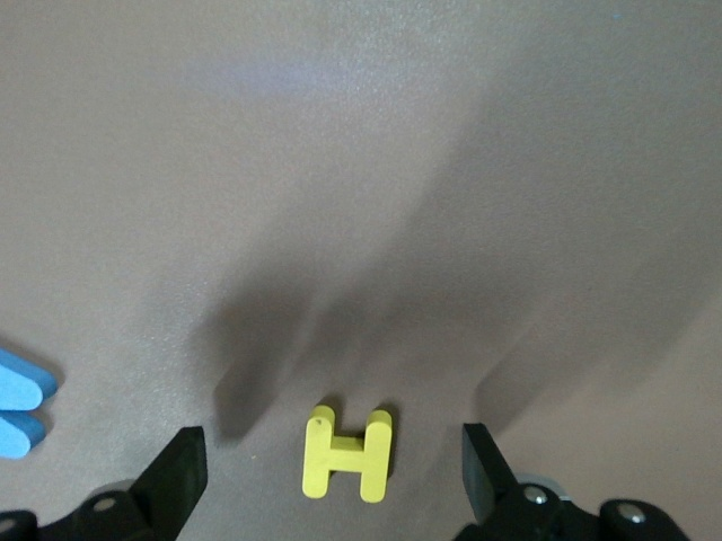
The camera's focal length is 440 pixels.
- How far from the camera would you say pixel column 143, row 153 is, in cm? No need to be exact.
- about 14 cm
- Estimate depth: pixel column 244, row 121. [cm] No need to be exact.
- about 14 cm
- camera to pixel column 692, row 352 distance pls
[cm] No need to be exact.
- about 15 cm
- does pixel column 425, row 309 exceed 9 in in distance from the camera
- no
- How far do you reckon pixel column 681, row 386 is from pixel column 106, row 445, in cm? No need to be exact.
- about 21 cm
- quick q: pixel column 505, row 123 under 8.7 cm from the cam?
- no
